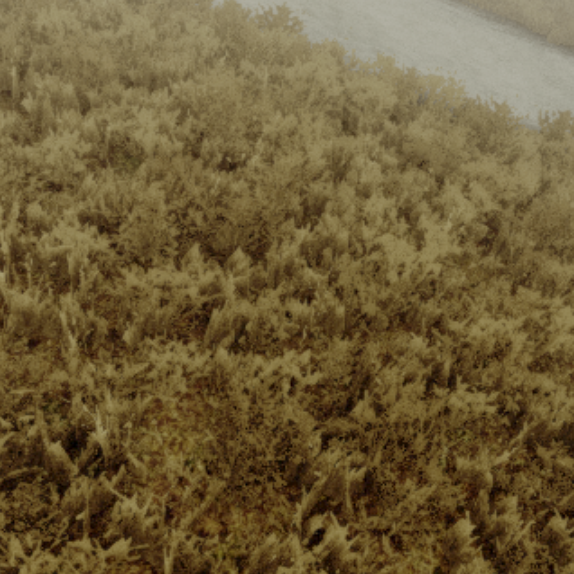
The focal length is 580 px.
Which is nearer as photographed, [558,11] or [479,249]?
[479,249]

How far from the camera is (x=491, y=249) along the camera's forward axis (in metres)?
5.69

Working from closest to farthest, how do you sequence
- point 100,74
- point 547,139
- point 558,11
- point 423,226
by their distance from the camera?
point 423,226, point 100,74, point 547,139, point 558,11

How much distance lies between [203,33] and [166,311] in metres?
3.82

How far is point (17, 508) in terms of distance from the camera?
300 cm

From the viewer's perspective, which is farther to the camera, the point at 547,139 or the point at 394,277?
the point at 547,139

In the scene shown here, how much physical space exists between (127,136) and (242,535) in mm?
3562

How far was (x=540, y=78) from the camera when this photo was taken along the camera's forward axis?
10.7 m

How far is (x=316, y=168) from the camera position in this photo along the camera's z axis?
530 centimetres

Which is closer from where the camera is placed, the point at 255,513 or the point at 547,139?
the point at 255,513

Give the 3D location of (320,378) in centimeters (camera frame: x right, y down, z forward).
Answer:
(25, 55, 385)

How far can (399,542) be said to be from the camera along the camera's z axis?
3512mm

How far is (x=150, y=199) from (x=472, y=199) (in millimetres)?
3226

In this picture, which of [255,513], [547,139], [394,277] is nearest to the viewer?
[255,513]

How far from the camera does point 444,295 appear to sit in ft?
16.7

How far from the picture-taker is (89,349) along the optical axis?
13.0 ft

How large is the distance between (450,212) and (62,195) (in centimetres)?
337

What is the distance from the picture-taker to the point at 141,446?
3.61 m

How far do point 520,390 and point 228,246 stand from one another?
2486 mm

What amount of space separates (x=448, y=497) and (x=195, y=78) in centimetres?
485

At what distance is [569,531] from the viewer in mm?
3477

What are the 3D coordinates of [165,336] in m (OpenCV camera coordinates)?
(-0.72, 0.27, 3.96)

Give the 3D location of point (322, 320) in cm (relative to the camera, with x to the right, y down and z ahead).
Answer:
(29, 22, 441)
